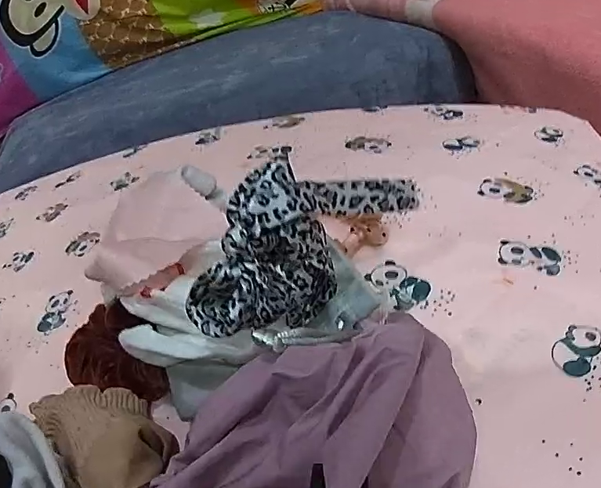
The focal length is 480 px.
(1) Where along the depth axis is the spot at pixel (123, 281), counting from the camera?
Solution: 200 mm.
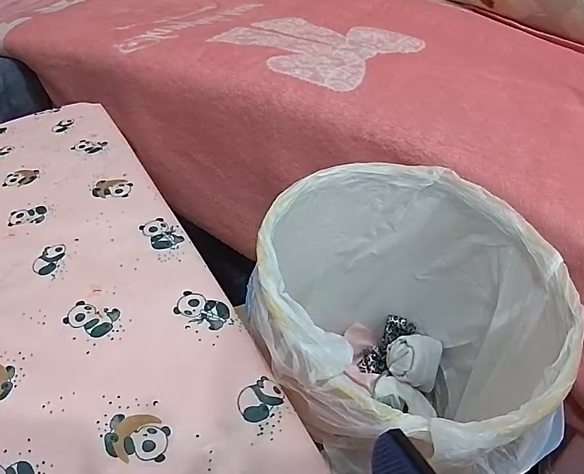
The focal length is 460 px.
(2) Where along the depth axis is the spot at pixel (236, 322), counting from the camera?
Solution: 275 mm.
